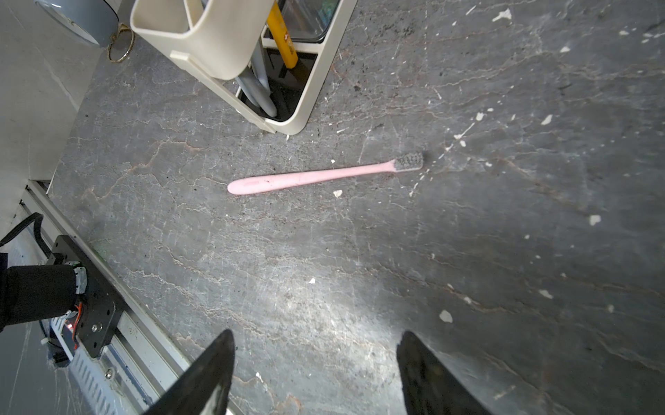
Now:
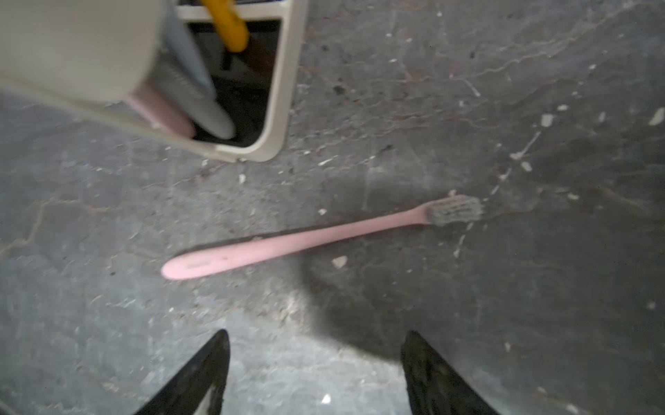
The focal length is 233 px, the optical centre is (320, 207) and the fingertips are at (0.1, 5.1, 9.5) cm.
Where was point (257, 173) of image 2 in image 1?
[297, 134]
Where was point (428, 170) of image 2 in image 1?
[402, 141]
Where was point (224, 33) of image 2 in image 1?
[284, 56]
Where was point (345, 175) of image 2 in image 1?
[351, 140]
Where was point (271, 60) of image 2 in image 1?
[308, 73]
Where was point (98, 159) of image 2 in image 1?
[201, 118]
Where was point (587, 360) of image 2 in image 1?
[481, 269]
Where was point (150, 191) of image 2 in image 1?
[229, 140]
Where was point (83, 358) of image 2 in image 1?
[164, 242]
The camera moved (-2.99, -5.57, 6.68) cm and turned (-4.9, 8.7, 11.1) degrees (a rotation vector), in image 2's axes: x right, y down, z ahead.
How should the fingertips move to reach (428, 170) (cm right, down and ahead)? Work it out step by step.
Same point in image 1: (402, 141)
Lens distortion: small
Corrected for the turn = (402, 141) rotated by (4.9, -8.7, -11.1) degrees = (350, 111)
Shift in x = 350 - 428 = -78 px
Pixels from centre = 350 - 320 = 30 px
Depth = (focal length × move right - pixels from centre × move ahead) / shift = (233 × (-2.99) - 30 × 6.68) / (-78) = (-696.67 - 200.4) / (-78) = -897.07 / (-78) = 11.5 cm
Right of the camera = (x - centre x) × depth / focal length = (428 - 320) × 11.5 / 233 = 5.3 cm
Down from the camera = (y - centre y) × depth / focal length = (170 - 207) × 11.5 / 233 = -1.8 cm
Offset = (right, down, depth) - fingertips = (5.3, -1.8, 11.5) - (0.1, 5.1, 9.5) = (5.2, -6.9, 2.0) cm
Between the fingers? no
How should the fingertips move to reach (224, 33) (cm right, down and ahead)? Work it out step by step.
Same point in image 1: (284, 56)
Lens distortion: small, but non-square pixels can throw off triangulation
Depth by eye ≈ 12.0 cm
Right of the camera ≈ -4.9 cm
Down from the camera ≈ -8.4 cm
Offset = (right, down, depth) - fingertips = (-4.9, -8.4, 12.0) - (0.1, 5.1, 9.5) = (-5.0, -13.5, 2.5) cm
Between the fingers? no
